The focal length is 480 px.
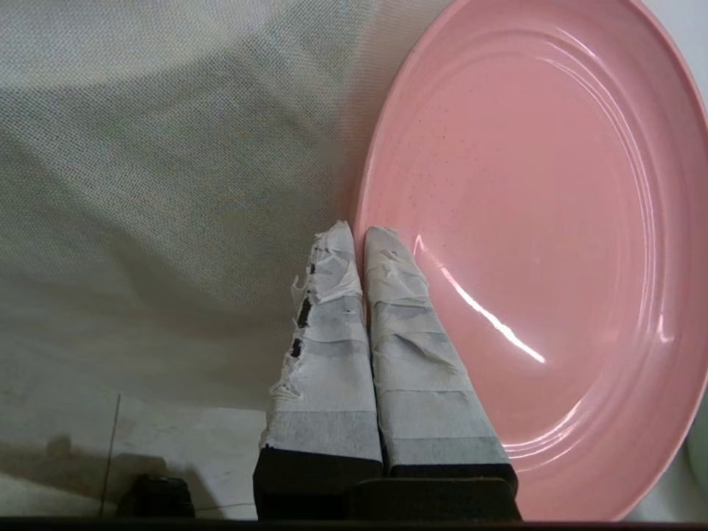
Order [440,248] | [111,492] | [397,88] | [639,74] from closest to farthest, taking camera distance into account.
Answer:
1. [397,88]
2. [440,248]
3. [639,74]
4. [111,492]

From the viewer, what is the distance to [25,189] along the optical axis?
127 mm

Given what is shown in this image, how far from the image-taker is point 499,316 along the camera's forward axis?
0.192m

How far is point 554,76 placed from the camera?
193 millimetres

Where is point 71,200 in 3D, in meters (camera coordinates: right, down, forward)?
(-0.083, -0.019, 0.133)

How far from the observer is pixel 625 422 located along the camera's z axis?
8.32 inches

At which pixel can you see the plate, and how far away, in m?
(539,243), 0.200 m

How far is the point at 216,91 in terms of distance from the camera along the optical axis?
13.8 cm

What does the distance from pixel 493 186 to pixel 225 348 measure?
132 millimetres

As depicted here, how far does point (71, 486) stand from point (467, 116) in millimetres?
672

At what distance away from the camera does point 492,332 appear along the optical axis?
191 mm

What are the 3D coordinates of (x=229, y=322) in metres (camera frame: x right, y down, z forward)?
(-0.051, 0.023, 0.192)

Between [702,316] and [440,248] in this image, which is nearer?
[440,248]

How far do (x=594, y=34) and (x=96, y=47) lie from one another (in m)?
0.178

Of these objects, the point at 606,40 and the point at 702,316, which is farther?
the point at 702,316

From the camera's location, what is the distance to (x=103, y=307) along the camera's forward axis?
0.180m

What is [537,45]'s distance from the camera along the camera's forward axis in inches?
7.35

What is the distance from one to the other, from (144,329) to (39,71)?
113 millimetres
